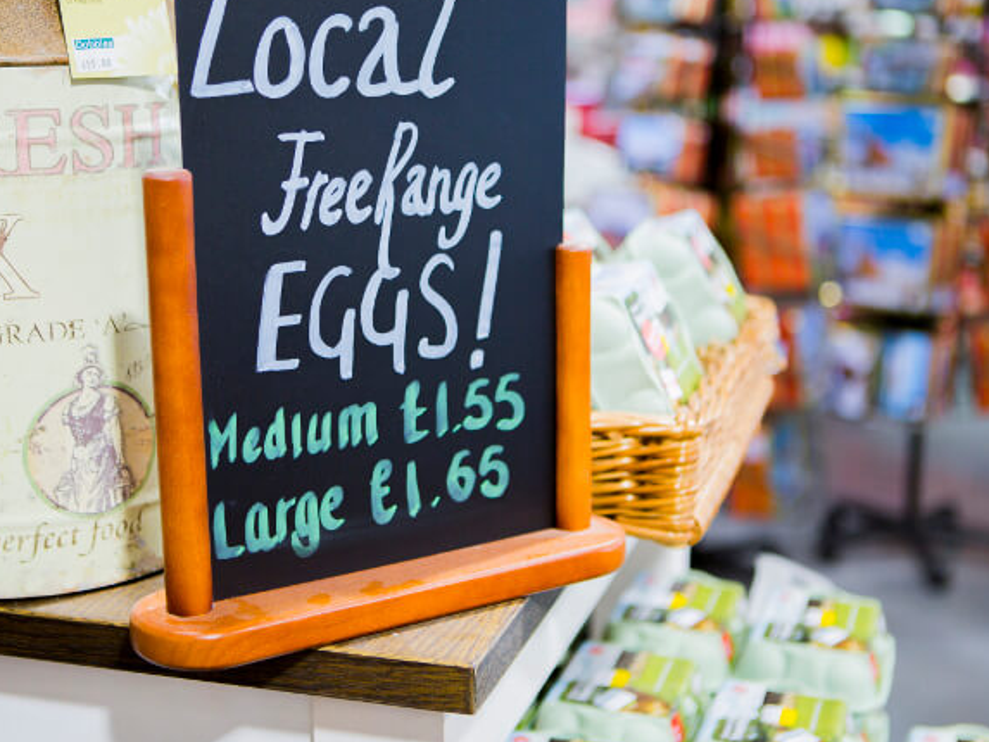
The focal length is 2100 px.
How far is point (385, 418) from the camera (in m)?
1.117
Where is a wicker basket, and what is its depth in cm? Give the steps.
Location: (687, 440)
Opposite edges: (620, 523), (775, 306)
Size in the image = √((775 - 620)² + (523 - 306)²) = 267 px
True size ≈ 15.7 cm
Depth = focal length × true size / size in the image = 2100 × 15.7 / 267 = 123.5 cm
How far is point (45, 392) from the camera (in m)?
1.109
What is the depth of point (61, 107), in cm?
108.7
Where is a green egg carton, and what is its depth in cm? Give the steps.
Location: (627, 704)
Opposite edges: (553, 685), (698, 722)
Size in the image = √((698 - 553)² + (722 - 685)²) = 150 px
True size ≈ 10.1 cm
Depth = focal length × true size / size in the image = 2100 × 10.1 / 150 = 141.4 cm
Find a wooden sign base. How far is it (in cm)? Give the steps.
Location: (358, 592)
Opposite edges: (161, 461), (623, 547)
Size in the image = √((623 - 161)² + (547 - 461)²) = 470 px
True size ≈ 24.0 cm
Depth = focal length × true size / size in the image = 2100 × 24.0 / 470 = 107.2 cm
